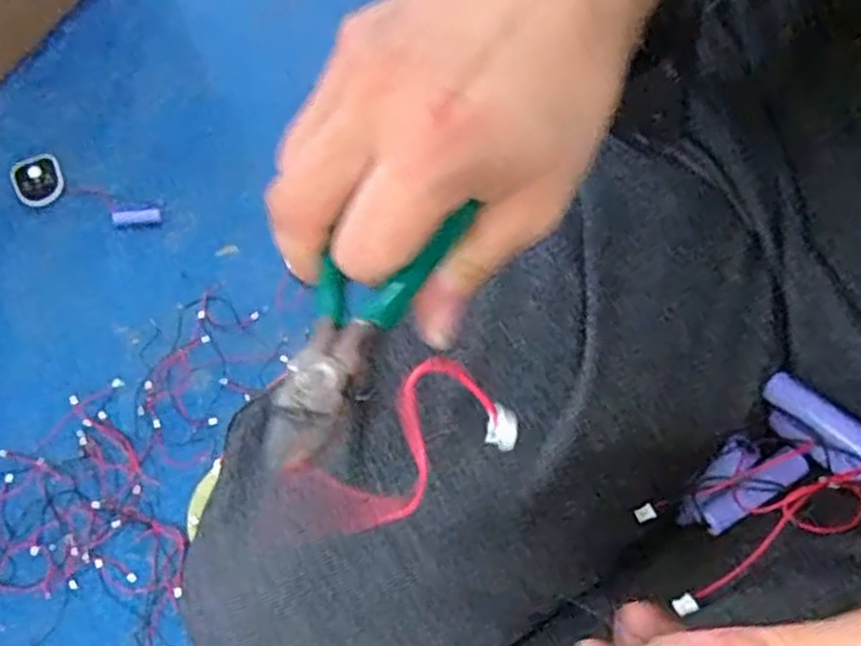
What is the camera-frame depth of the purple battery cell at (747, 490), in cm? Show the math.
Edges: (699, 519), (800, 452)
Physical size across the view ≈ 5.1 cm
Size in the image = √((800 - 699)² + (519 - 452)²) = 121 px
Focal length ≈ 760 px
Distance = focal length · physical size / size in the image = 760 · 5.1 / 121 = 32.0 cm
